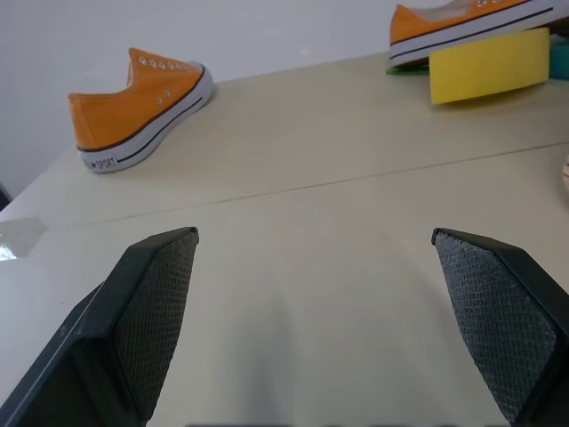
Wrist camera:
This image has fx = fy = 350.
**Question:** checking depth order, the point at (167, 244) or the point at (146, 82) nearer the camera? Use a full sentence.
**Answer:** Between the point at (167, 244) and the point at (146, 82), the lens is nearest to the point at (167, 244).

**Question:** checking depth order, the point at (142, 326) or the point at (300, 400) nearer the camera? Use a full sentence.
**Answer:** Between the point at (142, 326) and the point at (300, 400), the lens is nearest to the point at (142, 326).

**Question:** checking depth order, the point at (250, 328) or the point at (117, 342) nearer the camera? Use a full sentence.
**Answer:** Between the point at (250, 328) and the point at (117, 342), the lens is nearest to the point at (117, 342).

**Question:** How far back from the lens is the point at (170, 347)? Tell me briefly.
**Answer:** The depth of the point at (170, 347) is 8.0 centimetres.

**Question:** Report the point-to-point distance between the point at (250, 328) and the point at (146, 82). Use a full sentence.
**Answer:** The segment joining the point at (250, 328) and the point at (146, 82) has a length of 33.7 centimetres.

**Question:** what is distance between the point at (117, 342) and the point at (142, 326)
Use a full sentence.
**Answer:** The straight-line distance between the point at (117, 342) and the point at (142, 326) is 0.8 centimetres.

